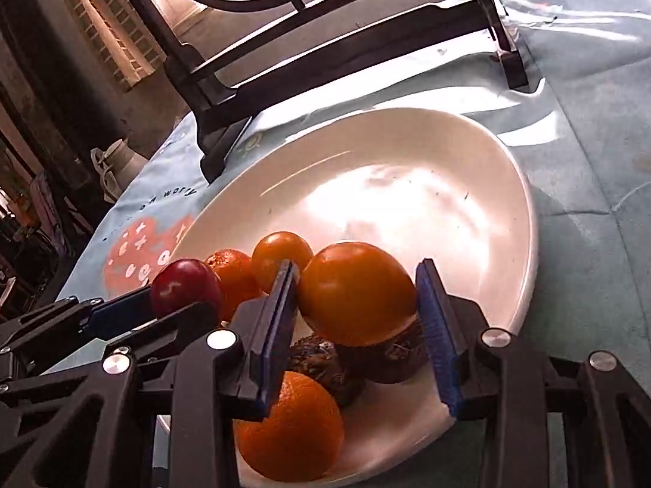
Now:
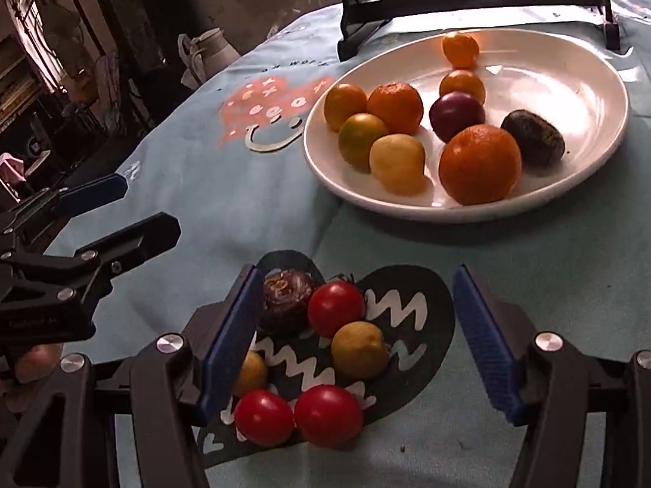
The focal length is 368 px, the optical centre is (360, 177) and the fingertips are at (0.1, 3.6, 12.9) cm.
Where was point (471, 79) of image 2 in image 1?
[293, 243]
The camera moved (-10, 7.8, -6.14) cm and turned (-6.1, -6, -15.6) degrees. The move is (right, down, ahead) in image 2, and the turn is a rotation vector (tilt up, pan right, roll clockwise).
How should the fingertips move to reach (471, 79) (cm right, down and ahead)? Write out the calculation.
Same point in image 1: (293, 243)
Lens distortion: small
Without the rotation = (293, 243) rotated by (6.1, 6, 15.6) degrees = (323, 188)
Shift in x = 323 - 471 = -148 px
Pixels from centre = 323 - 360 = -37 px
Depth = (focal length × move right - pixels from centre × move ahead) / shift = (368 × (-10) - (-37) × (-6.14)) / (-148) = (-3680 - 227.18) / (-148) = -3907.18 / (-148) = 26.4 cm
Right of the camera ≈ 8.5 cm
Down from the camera ≈ -7.4 cm
From the fingertips = (right, down, depth) - fingertips = (8.5, -7.4, 26.4) - (0.1, 3.6, 12.9) = (8.4, -11.0, 13.5) cm
Between the fingers? no
